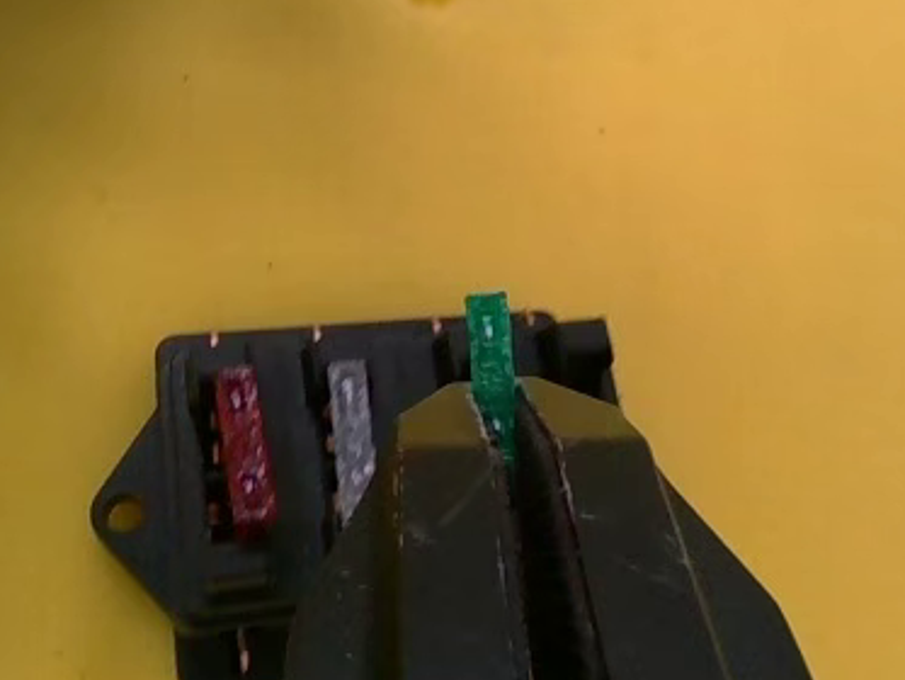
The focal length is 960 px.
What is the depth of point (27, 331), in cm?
13.8
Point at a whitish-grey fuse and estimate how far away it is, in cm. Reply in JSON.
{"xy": [345, 375], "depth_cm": 13.2}
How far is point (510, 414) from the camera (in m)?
0.094
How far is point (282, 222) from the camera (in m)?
0.154
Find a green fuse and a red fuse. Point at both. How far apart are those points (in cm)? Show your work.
Green fuse: pixel (486, 309), depth ≈ 11.2 cm
Red fuse: pixel (248, 467), depth ≈ 12.4 cm
Offset across the image ≈ 3.6 cm
Depth offset = 12.4 − 11.2 = 1.2 cm
Total distance = √(offset across the image² + depth offset²) = √(3.6² + 1.2²) = 3.8 cm
